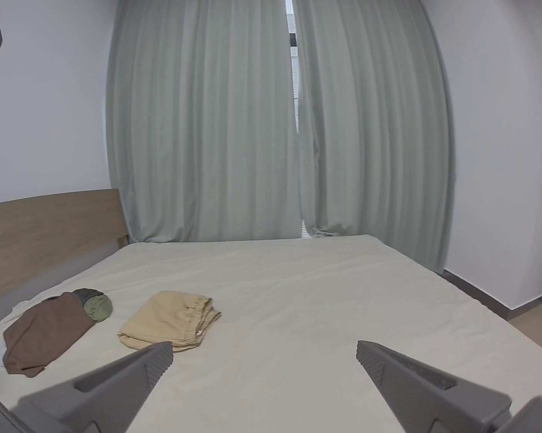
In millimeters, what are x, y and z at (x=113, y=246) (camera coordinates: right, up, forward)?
(-1221, -195, 1259)

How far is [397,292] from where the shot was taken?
631 millimetres

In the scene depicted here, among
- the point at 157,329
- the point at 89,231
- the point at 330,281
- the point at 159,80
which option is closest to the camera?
the point at 157,329

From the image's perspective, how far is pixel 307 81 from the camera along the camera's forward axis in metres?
1.282

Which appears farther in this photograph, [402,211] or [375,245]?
[402,211]

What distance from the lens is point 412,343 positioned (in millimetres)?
371

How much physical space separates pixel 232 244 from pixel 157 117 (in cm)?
112.5

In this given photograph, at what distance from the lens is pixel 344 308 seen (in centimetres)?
55.9

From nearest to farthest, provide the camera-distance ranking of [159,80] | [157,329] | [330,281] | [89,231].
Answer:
[157,329] < [330,281] < [89,231] < [159,80]

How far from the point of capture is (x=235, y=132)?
1.358m

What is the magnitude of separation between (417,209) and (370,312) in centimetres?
126.1

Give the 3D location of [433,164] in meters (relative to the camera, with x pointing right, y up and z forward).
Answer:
(1.300, 0.459, 1.326)

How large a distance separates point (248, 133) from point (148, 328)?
4.295 feet

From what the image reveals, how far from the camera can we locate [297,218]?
1473 millimetres

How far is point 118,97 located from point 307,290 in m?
1.929

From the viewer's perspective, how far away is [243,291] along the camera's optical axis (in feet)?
2.287

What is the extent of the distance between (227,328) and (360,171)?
1.356 metres

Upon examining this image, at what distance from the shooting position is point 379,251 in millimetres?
1099

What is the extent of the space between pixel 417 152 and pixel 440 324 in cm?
136.3

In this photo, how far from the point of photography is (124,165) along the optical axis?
4.462ft

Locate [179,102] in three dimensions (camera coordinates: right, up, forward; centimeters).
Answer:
(-65.3, 85.7, 129.0)

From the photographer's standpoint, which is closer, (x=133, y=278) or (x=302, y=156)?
(x=133, y=278)

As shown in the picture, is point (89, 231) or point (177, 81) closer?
point (89, 231)
